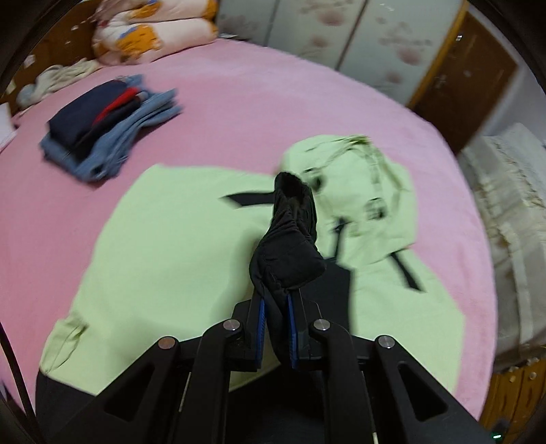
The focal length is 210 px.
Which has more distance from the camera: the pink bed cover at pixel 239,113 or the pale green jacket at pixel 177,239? pink bed cover
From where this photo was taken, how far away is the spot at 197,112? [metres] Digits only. 0.377
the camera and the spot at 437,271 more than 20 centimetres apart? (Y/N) Y
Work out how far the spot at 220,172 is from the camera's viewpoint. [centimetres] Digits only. 28.0
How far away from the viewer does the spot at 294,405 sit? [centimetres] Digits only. 15.0
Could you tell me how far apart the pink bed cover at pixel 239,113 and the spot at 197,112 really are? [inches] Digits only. 3.6
